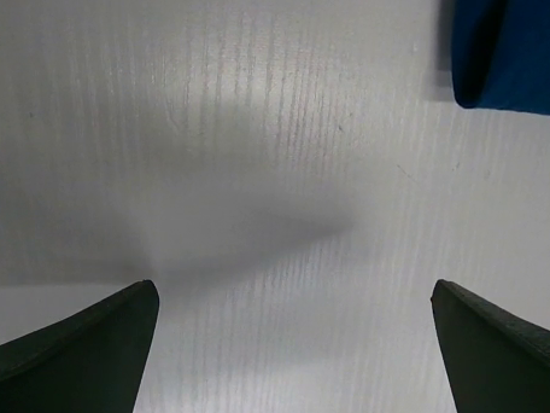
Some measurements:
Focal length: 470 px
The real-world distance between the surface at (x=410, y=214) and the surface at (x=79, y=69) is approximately 12.6 cm.
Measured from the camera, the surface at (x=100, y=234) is 15.6 cm away.
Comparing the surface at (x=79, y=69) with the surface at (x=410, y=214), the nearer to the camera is the surface at (x=79, y=69).
